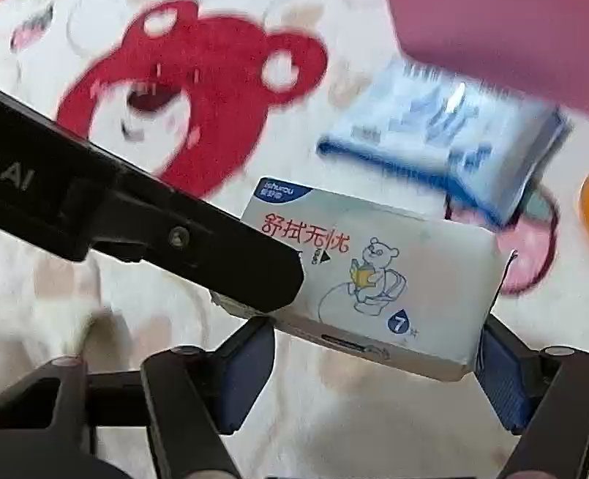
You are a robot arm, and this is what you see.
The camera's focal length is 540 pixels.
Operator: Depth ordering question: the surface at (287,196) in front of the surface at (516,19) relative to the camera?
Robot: yes
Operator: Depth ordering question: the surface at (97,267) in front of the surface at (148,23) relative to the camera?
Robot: yes
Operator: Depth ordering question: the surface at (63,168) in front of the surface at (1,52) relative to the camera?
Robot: yes
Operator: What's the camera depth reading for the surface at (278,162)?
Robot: Somewhere near 32.5cm.
